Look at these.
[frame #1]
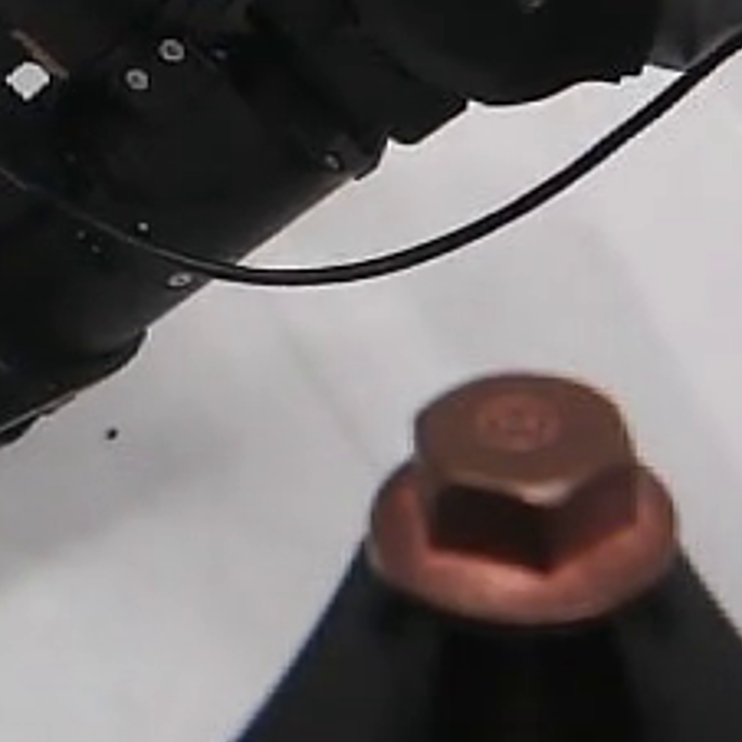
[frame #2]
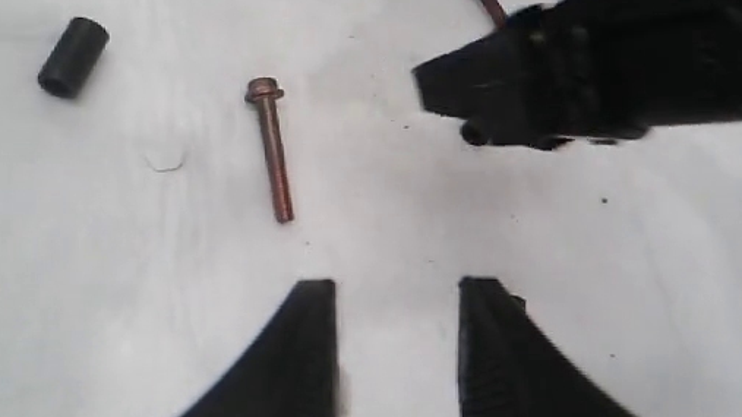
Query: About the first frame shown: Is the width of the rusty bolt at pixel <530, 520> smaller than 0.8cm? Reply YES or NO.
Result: NO
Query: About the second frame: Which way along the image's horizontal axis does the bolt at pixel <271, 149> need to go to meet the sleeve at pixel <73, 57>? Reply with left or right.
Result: left
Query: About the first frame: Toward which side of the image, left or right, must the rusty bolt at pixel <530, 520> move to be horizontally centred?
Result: left
